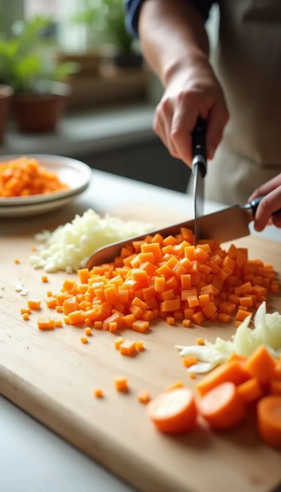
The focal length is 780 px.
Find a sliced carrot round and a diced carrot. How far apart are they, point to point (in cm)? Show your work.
Sliced carrot round: pixel (173, 411), depth ≈ 63.8 cm
Diced carrot: pixel (223, 376), depth ≈ 65.7 cm
Gap in the image plane ≈ 5.0 cm
Depth gap = 65.7 − 63.8 = 1.9 cm
Total distance = √(gap in the image plane² + depth gap²) = √(5.0² + 1.9²) = 5.3 cm
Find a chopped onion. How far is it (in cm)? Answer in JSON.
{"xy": [81, 241], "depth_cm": 90.9}
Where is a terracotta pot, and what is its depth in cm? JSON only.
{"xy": [41, 109], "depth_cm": 156.5}
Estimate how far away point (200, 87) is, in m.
0.922
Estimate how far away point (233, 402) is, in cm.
63.3
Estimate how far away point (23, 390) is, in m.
0.693
